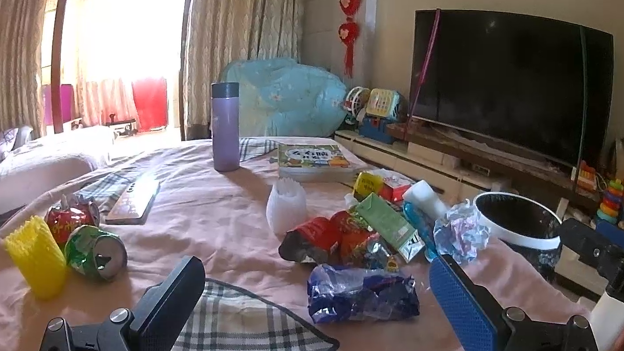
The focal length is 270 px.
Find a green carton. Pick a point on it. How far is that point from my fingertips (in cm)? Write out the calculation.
Where the fingertips would meet: pixel (318, 250), depth: about 13.1 cm
Green carton: pixel (387, 226), depth: about 34.4 cm
Ahead = object depth - fingertip depth = 34.4 - 13.1 = 21.3 cm
Right of the fingertips: about 9.0 cm
Down from the fingertips: about 2.6 cm
Distance = sqrt(ahead^2 + right^2 + down^2) = sqrt(21.3^2 + 9.0^2 + 2.6^2) = 23.3 cm
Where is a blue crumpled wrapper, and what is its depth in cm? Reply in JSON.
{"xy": [361, 294], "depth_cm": 23.3}
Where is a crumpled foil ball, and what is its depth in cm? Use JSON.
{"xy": [460, 232], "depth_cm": 33.0}
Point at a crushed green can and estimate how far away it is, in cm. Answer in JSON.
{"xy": [95, 252], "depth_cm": 23.1}
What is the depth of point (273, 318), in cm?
24.3
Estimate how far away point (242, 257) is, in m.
0.334
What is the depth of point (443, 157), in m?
1.367
